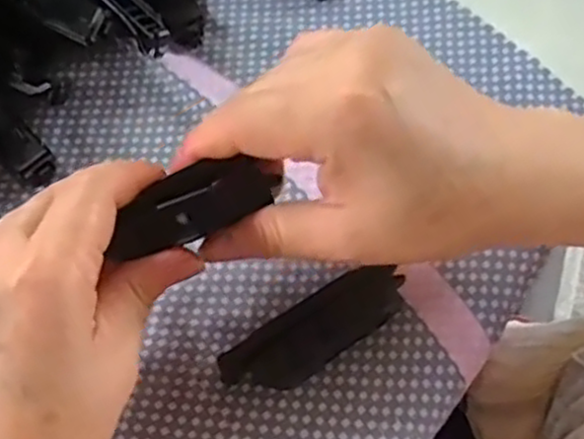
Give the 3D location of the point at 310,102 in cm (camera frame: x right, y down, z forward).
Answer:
(0.5, -3.5, 22.4)

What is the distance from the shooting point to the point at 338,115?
0.22m

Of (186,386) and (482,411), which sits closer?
(186,386)

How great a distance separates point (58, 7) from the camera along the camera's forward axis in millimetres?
314

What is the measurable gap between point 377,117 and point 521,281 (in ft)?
0.40

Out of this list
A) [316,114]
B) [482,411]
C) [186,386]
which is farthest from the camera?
[482,411]

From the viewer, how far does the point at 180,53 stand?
1.107ft

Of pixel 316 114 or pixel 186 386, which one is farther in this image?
pixel 186 386

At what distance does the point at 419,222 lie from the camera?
0.23 meters

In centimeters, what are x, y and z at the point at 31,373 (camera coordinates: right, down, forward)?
(-7.2, 4.2, 18.7)

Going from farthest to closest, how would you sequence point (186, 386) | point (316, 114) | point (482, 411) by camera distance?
point (482, 411)
point (186, 386)
point (316, 114)

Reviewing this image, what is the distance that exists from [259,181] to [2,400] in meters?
0.12

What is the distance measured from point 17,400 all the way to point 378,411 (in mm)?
143

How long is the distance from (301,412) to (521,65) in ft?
0.62

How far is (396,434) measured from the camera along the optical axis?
27.2 centimetres

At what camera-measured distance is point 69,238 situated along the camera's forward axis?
0.20 m

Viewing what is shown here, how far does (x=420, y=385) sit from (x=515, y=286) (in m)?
0.06

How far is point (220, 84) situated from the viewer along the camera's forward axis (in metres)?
0.33

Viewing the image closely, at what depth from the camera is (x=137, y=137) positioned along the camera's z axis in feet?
1.05

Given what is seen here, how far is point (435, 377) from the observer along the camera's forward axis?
28.4 centimetres

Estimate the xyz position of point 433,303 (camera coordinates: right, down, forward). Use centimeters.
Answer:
(5.6, 3.5, 29.7)
